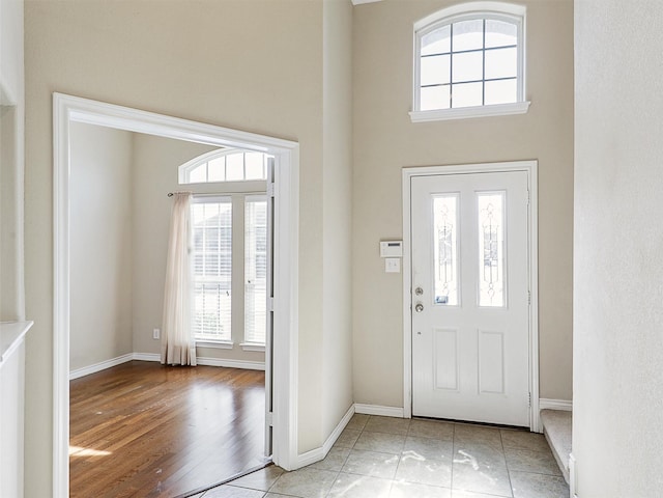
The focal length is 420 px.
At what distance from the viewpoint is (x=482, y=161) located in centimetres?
356

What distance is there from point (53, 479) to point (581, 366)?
260 centimetres

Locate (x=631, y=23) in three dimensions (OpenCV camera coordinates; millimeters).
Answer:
(1036, -778, 1449)

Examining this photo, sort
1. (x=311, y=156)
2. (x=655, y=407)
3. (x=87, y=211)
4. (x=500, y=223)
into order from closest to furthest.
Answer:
(x=655, y=407)
(x=311, y=156)
(x=500, y=223)
(x=87, y=211)

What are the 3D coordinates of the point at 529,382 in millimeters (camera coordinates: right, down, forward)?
(1634, 1096, 3457)

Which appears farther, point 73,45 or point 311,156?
point 311,156

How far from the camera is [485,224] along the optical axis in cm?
357

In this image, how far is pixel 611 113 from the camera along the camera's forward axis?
5.48 ft

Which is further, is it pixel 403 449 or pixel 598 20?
pixel 403 449

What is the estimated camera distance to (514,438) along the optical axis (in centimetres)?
330

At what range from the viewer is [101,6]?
2051 mm

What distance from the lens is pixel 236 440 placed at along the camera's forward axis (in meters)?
3.28

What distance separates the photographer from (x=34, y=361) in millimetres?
1899

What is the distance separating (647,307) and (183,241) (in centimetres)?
500

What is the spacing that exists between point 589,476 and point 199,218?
4770 mm

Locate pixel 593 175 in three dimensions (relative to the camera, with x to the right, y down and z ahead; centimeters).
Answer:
(122, -34, 195)

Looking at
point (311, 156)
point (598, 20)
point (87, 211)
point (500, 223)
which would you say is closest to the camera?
point (598, 20)

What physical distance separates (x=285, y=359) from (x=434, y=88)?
2680 mm

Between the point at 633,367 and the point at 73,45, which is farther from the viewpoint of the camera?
the point at 73,45

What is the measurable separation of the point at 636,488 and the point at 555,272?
88.7 inches

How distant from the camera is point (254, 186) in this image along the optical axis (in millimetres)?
5223

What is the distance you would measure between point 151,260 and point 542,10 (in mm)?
5137

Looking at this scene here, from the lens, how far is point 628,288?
58.7 inches
